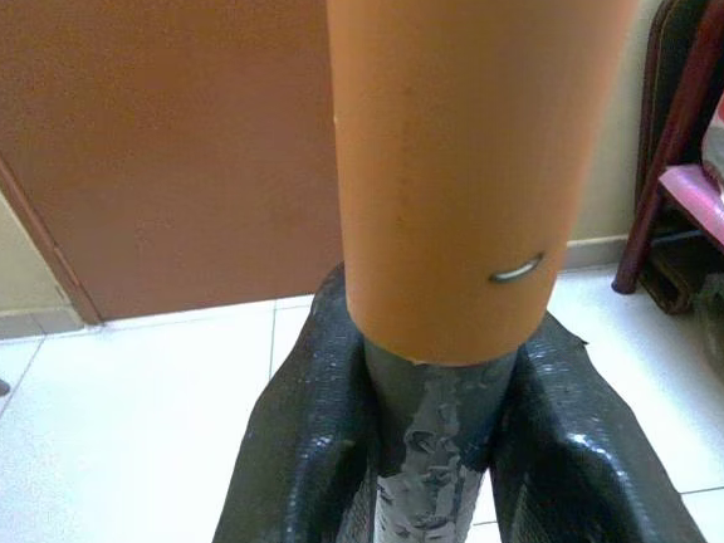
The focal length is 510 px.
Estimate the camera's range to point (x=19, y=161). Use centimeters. 98.3 cm
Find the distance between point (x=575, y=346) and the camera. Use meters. 0.069 m
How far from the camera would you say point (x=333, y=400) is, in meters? 0.062 m
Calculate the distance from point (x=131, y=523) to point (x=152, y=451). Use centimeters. 12.6 cm
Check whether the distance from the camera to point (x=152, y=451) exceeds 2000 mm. no
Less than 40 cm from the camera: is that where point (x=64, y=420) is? no
